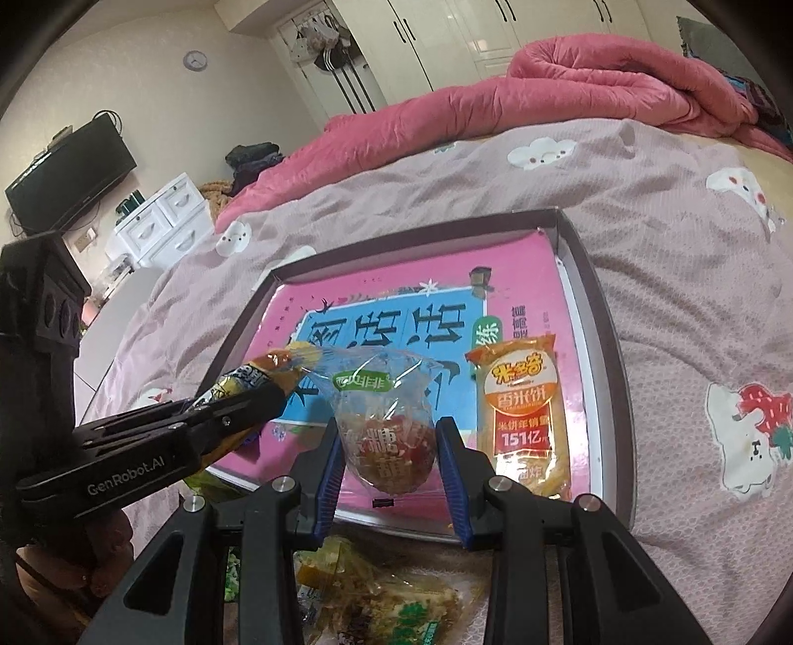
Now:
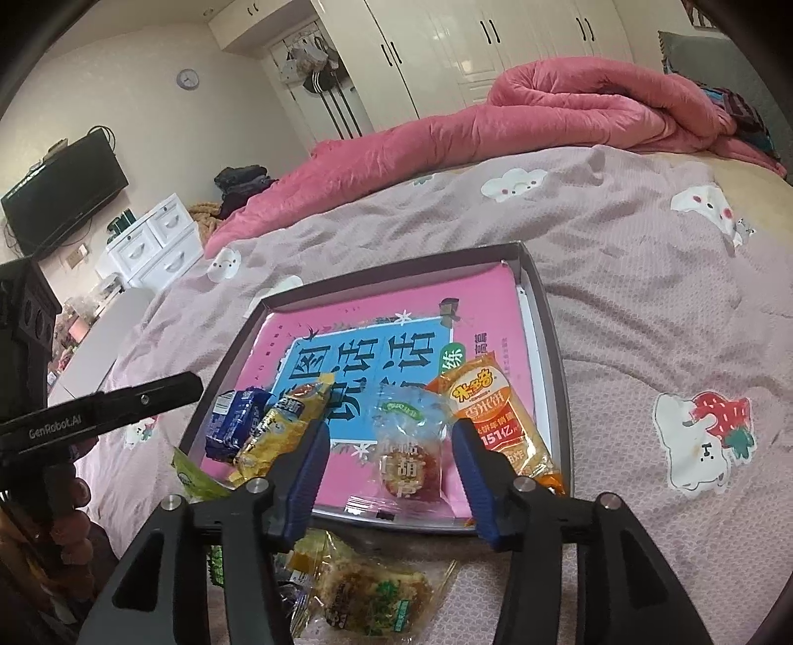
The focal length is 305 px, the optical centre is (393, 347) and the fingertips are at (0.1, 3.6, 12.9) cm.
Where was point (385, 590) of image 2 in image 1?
[411, 613]
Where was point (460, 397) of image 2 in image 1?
[499, 377]
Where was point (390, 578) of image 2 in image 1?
[417, 598]
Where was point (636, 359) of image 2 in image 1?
[685, 343]
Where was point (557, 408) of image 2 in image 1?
[612, 394]
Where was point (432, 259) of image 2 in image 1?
[459, 225]
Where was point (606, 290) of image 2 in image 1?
[653, 265]
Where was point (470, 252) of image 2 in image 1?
[502, 217]
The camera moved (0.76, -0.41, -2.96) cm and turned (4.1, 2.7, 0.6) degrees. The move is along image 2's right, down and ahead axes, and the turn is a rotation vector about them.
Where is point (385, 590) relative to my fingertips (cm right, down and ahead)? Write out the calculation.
Same point in image 1: (411, 613)
Lens distortion: too large to triangulate
Depth by eye ≈ 10.4 cm
Right of the camera ≈ -0.3 cm
Down from the camera ≈ 10.9 cm
From the fingertips = (right, down, depth) − fingertips = (-0.3, 10.9, 10.4) − (0.1, 3.6, 12.9) = (-0.4, 7.3, -2.5) cm
Would the fingertips close on that exact spot? no
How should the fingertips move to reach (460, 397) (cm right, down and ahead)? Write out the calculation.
Same point in image 1: (499, 377)
Lens distortion: too large to triangulate
Depth by eye ≈ 17.0 cm
Right of the camera = (x − centre x) × depth ÷ focal length = (460 − 393) × 17.0 ÷ 305 = 3.7 cm
Down from the camera = (y − centre y) × depth ÷ focal length = (397 − 347) × 17.0 ÷ 305 = 2.8 cm
From the fingertips = (right, down, depth) − fingertips = (3.7, 2.8, 17.0) − (0.1, 3.6, 12.9) = (3.6, -0.8, 4.1) cm
Would the fingertips close on that exact spot? no
